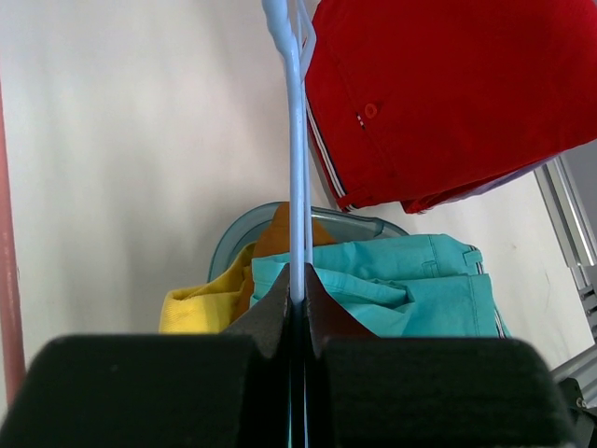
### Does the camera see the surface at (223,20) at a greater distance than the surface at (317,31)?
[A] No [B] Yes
[B]

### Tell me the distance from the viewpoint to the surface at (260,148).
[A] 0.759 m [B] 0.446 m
[B]

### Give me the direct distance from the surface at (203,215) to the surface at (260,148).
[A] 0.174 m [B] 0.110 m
[B]

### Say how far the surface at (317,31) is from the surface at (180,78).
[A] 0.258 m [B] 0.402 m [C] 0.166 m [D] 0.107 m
[C]

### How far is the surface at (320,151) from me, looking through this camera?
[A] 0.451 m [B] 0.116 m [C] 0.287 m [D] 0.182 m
[A]

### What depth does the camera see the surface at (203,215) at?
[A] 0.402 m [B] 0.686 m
[A]

